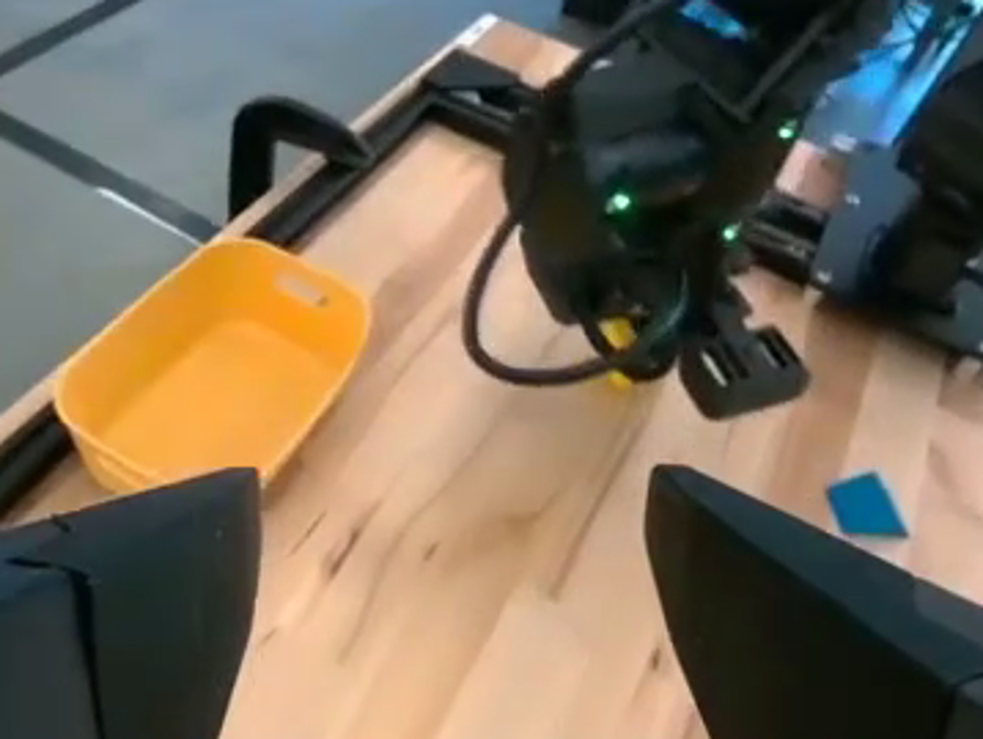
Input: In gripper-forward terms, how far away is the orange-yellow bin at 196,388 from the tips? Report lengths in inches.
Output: 14.1
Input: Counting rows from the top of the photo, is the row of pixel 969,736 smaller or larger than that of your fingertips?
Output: larger
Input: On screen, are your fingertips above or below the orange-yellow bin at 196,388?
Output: below
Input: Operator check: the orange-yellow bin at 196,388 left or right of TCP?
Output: left
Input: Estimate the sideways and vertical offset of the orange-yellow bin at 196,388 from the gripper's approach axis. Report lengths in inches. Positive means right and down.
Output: -4.3, 5.1
